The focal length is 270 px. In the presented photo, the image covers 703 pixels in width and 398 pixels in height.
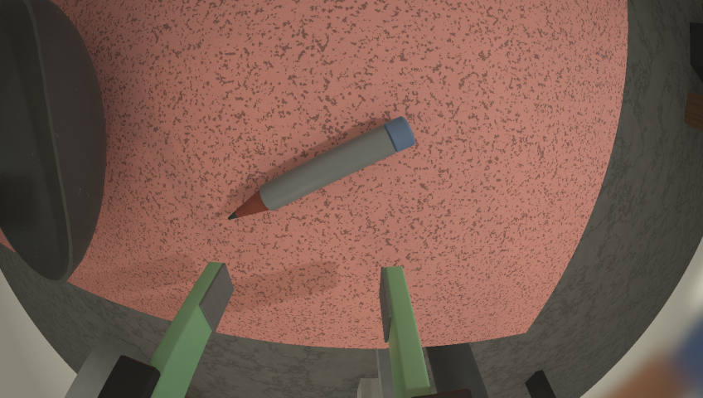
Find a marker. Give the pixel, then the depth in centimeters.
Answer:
(330, 167), 11.3 centimeters

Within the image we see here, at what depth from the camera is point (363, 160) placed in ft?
0.370

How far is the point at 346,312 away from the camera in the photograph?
171mm

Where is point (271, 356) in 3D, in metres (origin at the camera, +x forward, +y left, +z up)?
(1.179, 0.415, -0.819)

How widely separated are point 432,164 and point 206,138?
0.377 feet

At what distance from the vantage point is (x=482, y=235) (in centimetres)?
14.8

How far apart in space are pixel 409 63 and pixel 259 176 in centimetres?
9.0

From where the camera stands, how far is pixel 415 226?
0.143m

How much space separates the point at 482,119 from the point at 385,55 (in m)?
0.057

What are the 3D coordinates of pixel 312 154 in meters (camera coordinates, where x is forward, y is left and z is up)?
(0.125, 0.019, 0.021)

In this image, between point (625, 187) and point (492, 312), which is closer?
point (492, 312)

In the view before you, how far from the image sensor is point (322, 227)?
142 mm

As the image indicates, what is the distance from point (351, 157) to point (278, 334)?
5.97 inches

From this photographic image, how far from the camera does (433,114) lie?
0.387ft

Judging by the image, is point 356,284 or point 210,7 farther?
point 356,284

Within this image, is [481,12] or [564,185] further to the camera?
[564,185]

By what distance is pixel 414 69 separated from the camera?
0.109 meters

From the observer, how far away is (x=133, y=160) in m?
0.122
